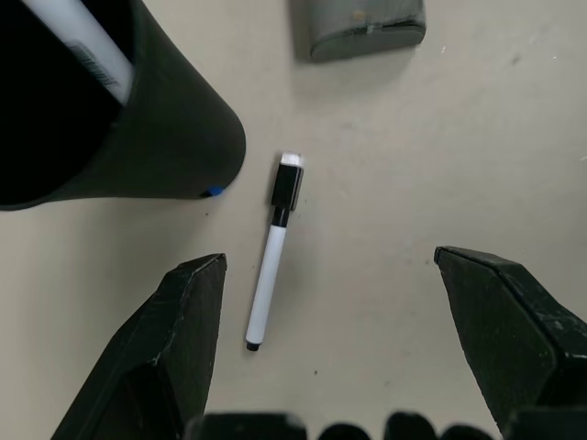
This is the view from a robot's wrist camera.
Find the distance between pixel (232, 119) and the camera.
0.179 metres.
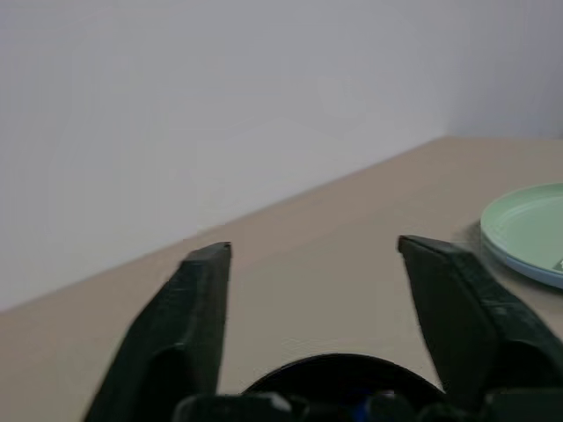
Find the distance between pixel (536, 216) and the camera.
0.407 metres.
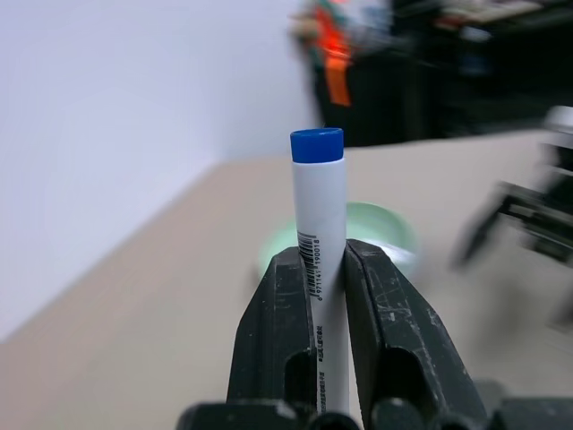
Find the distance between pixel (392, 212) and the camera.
0.437 metres.
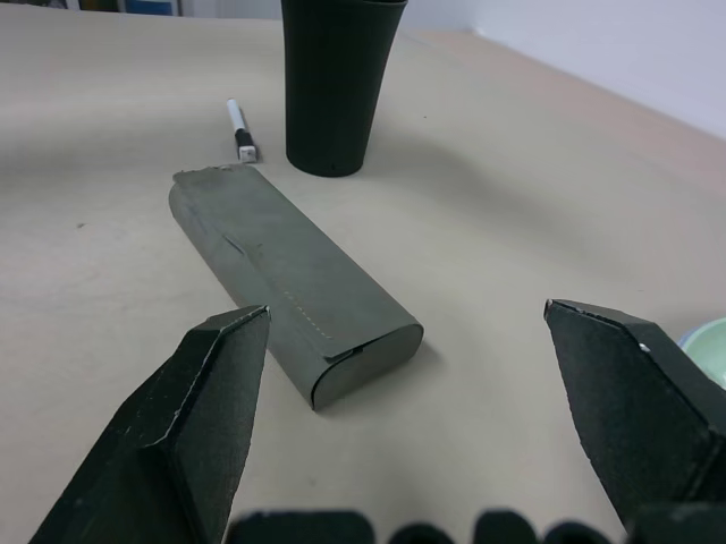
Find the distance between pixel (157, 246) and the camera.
0.227 metres.
